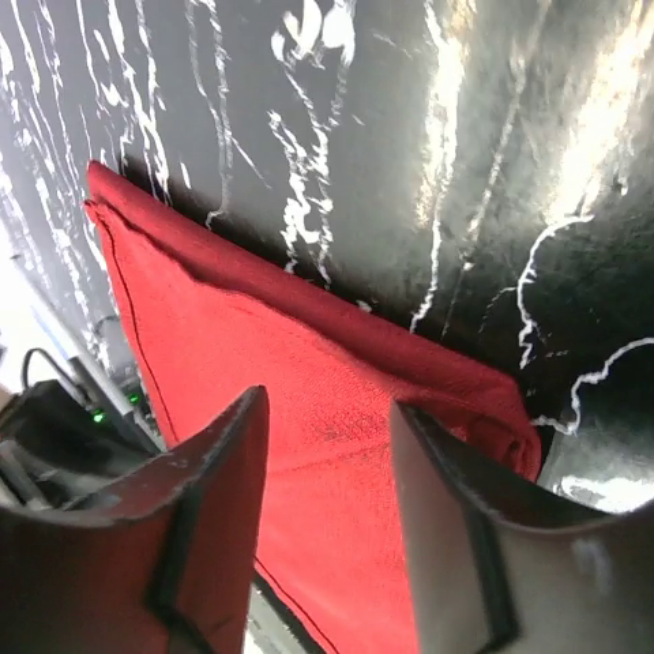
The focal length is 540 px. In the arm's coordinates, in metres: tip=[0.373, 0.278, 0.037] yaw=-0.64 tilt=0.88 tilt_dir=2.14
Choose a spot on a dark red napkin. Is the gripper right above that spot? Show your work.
Dark red napkin: at (220, 323)
Spot straight below the gripper: (363, 378)
Error right in the picture: about -0.080 m
Error up in the picture: about -0.018 m (measured in the arm's xy plane; from this camera angle, the point appears above the landing spot)
Picture right, in the arm's axes = (cos(yaw), sin(yaw)) = (cos(-0.64), sin(-0.64)) = (0.802, -0.597)
Picture up, in the arm's axes = (-sin(yaw), cos(yaw)) = (0.597, 0.802)
Move = error right * picture right + error up * picture up = -0.080 * (0.802, -0.597) + (-0.018) * (0.597, 0.802) = (-0.075, 0.033) m
Target = tip + move = (0.373, 0.278) + (-0.075, 0.033) = (0.298, 0.311) m
Length of the move = sqrt((-0.075)^2 + 0.033^2) = 0.082 m
Lined up (within 0.02 m)? 0.082 >= 0.02, so no
